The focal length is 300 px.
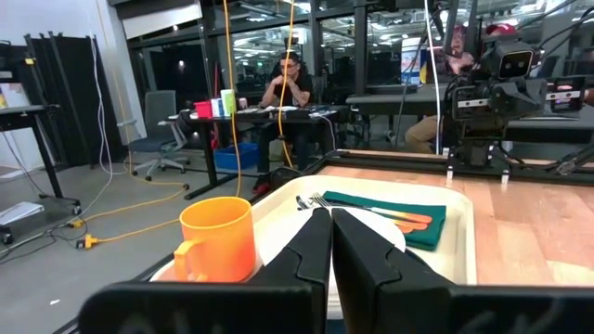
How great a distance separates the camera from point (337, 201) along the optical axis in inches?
22.39

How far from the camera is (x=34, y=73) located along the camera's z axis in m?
3.940

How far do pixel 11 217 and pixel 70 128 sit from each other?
2.206m

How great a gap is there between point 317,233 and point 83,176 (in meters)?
5.036

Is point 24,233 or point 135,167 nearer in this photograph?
point 24,233

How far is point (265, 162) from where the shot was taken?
310.3 cm

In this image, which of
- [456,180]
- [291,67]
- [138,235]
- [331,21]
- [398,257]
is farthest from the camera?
[331,21]

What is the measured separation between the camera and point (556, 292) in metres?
0.034

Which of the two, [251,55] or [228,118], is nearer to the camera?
[228,118]

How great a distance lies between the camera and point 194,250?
34.0 centimetres

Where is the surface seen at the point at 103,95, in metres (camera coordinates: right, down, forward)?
(-3.024, -1.164, 4.588)

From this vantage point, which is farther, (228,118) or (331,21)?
(331,21)

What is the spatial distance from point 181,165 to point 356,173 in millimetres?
3759

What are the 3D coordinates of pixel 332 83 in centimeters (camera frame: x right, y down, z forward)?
(40.9, -107.2, 367.7)

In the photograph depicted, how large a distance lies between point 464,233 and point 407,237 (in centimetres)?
7.9

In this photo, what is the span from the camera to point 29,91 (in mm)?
3897

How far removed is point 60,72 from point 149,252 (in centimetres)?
359.0

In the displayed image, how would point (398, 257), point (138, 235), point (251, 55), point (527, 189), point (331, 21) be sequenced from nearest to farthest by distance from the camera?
point (398, 257) < point (527, 189) < point (138, 235) < point (331, 21) < point (251, 55)

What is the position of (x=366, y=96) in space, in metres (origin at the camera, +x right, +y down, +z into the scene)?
(0.264, -0.294, 1.184)

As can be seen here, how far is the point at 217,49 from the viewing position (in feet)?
13.945

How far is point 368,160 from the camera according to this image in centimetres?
82.2

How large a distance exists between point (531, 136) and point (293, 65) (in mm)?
2262

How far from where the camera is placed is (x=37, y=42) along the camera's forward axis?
4070 mm
